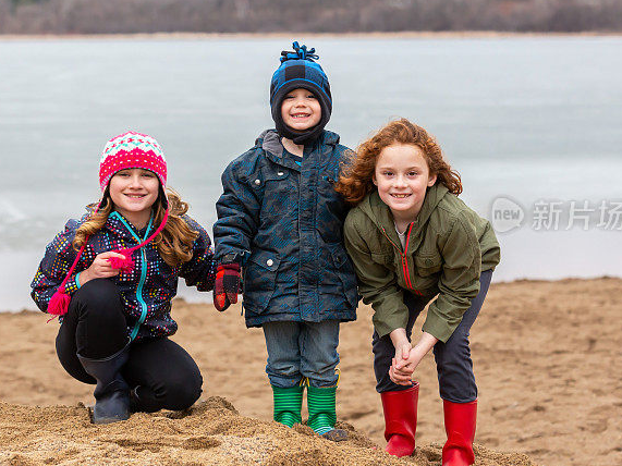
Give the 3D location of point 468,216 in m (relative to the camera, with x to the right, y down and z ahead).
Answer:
(0.51, -0.05, 2.90)

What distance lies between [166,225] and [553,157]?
28.9 ft

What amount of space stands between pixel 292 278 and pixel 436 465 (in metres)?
0.79

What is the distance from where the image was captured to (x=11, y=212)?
8.15m

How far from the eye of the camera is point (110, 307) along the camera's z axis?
9.69 ft

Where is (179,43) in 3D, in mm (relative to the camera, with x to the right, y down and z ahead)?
(-5041, -7270, 34384)

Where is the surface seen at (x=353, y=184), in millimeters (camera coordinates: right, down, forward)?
(140, -160, 2980)

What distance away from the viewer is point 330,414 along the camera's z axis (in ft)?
10.3

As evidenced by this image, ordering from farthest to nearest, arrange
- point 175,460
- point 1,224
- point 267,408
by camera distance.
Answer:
point 1,224 > point 267,408 > point 175,460

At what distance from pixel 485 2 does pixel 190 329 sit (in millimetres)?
33549

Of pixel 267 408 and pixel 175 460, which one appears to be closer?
pixel 175 460

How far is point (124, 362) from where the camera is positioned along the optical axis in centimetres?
317

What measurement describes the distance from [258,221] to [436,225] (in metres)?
0.63

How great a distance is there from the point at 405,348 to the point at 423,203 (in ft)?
1.53

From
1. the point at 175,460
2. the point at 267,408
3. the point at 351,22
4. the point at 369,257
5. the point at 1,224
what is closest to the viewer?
the point at 175,460

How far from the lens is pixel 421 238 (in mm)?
2882

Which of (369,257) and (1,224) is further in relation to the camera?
(1,224)

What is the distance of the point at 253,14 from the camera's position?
36.2 metres

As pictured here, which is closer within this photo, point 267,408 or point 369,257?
point 369,257

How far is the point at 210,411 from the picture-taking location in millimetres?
3207

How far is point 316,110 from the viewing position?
3.07m

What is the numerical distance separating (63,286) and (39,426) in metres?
0.50

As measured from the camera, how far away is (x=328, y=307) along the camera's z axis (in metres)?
3.05
